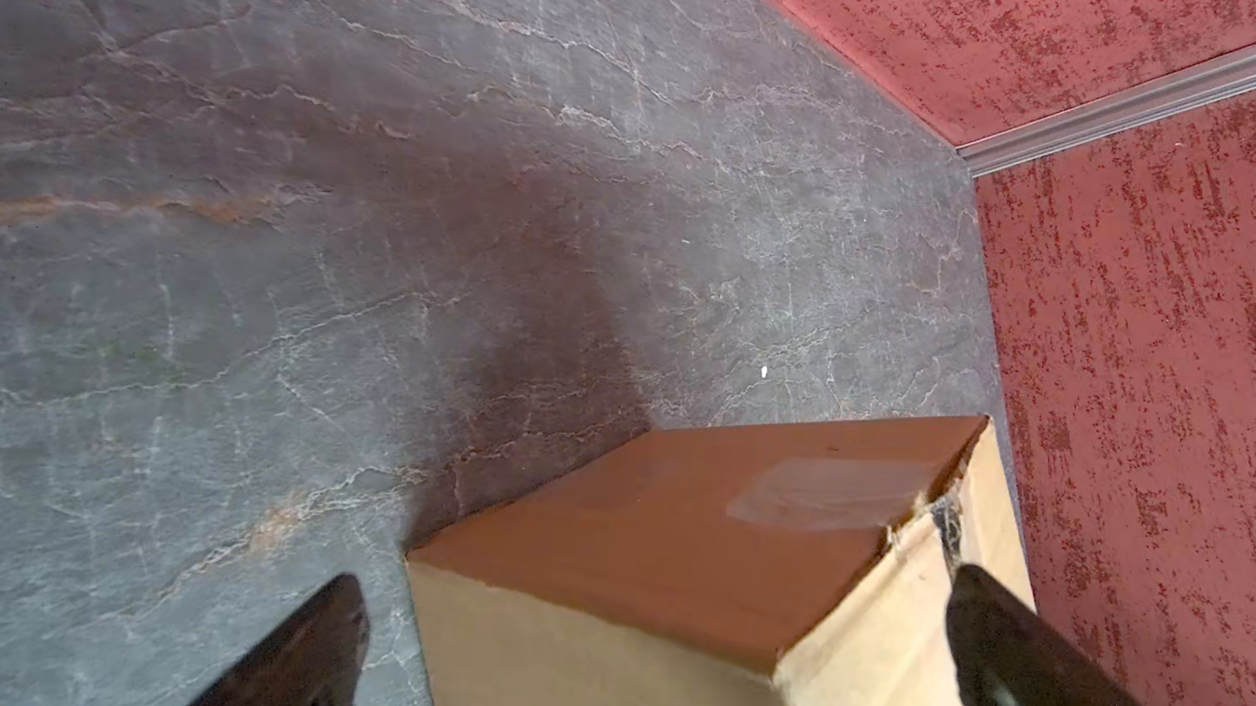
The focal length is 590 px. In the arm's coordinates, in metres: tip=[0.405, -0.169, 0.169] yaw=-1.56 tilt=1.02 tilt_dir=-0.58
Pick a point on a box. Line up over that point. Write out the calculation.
Box: at (677, 621)
Where the gripper would land: (342, 539)
Gap right in the picture ~ 0.028 m
Gap up in the picture ~ -0.008 m
Picture right, in the arm's axes = (cos(yaw), sin(yaw)) = (cos(-1.56), sin(-1.56)) = (0.011, -1.000)
Picture up, in the arm's axes = (-sin(yaw), cos(yaw)) = (1.000, 0.011)
Move = gap right * picture right + gap up * picture up = 0.028 * (0.011, -1.000) + (-0.008) * (1.000, 0.011) = (-0.008, -0.028) m
New position = tip + move = (0.405, -0.169) + (-0.008, -0.028) = (0.397, -0.197) m
Distance to move = sqrt((-0.008)**2 + (-0.028)**2) = 0.029 m
Lined up already (within 0.02 m)? 0.029 >= 0.02, so no
